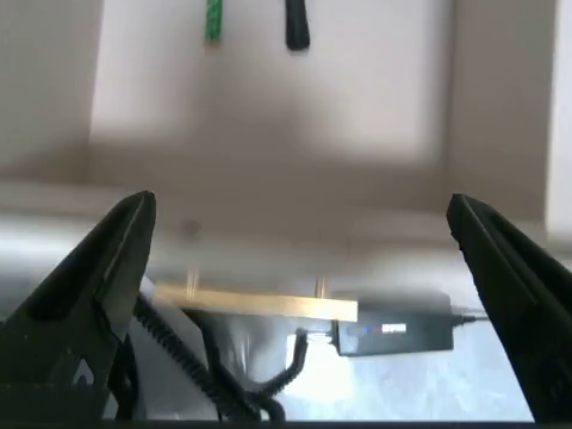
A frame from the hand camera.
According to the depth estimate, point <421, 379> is 74.0 cm from the camera.
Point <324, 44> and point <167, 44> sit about 15.2 cm from each other.
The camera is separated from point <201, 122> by 37.0 cm.
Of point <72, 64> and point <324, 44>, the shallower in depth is point <72, 64>.
